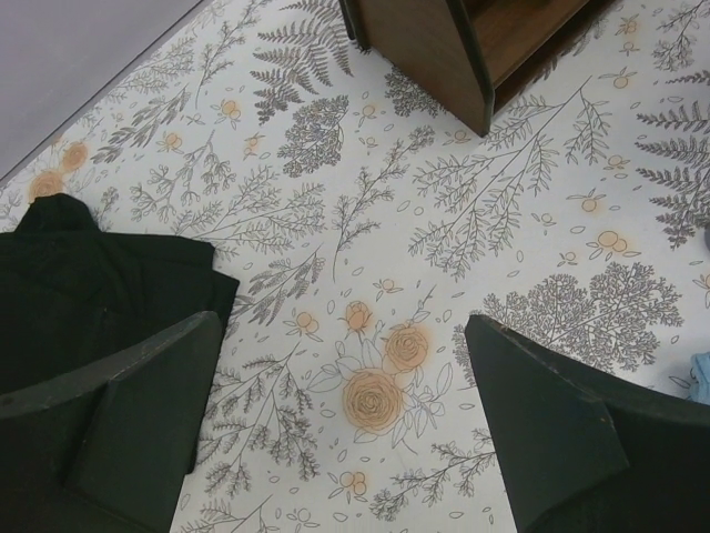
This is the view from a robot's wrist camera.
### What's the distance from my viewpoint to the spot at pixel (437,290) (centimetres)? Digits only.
28.7

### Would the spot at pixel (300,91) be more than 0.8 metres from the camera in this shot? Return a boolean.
False

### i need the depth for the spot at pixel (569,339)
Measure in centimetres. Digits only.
26.0

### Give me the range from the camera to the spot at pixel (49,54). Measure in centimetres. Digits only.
38.5

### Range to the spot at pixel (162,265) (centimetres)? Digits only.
33.1

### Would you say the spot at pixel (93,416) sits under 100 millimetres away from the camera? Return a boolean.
True

